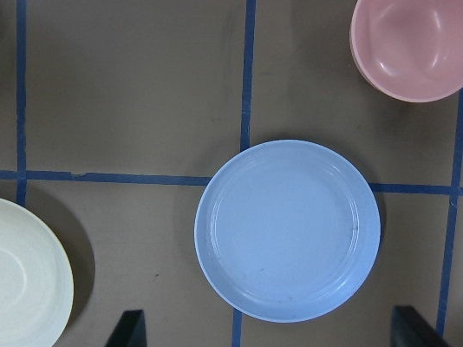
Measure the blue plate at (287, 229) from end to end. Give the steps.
Real span ~ 20.3 cm
Endpoints: (221, 297), (352, 165)
Apparent span = sqrt((352 - 221)**2 + (297 - 165)**2) = 186 px
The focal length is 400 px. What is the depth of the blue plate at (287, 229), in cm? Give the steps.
Distance from the camera = focal length * real span / apparent span = 400 * 20.3 / 186 = 43.7 cm
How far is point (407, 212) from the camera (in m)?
0.460
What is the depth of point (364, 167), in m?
0.454
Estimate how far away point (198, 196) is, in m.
0.454
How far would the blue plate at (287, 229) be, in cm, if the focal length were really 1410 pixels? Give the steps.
Distance from the camera = focal length * real span / apparent span = 1410 * 20.3 / 186 = 153.9 cm
